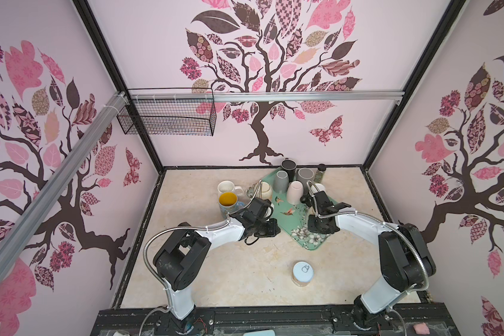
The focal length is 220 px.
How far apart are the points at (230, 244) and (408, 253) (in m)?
0.644
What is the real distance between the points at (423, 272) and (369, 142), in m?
0.922
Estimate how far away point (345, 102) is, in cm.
100.8
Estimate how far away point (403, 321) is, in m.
0.728
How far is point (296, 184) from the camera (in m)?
1.029
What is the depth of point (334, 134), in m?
1.150
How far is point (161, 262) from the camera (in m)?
0.492
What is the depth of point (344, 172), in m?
1.231
